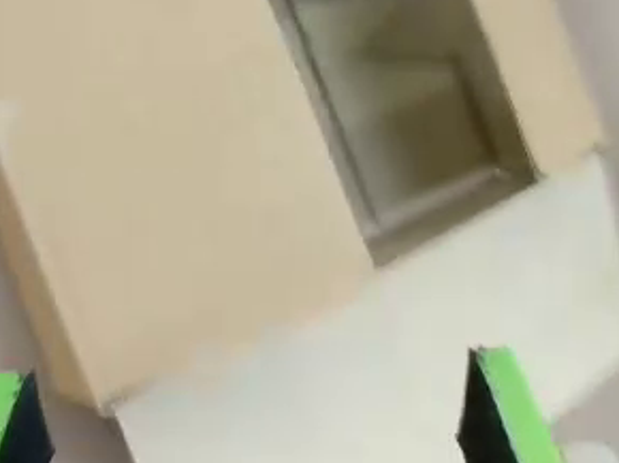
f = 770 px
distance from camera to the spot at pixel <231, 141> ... 12.0in.
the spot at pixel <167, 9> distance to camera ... 11.8in.
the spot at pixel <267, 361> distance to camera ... 13.7in.
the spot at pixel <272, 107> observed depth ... 12.1in.
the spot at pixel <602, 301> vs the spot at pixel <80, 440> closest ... The spot at pixel <80, 440>.
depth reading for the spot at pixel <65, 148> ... 11.6in.
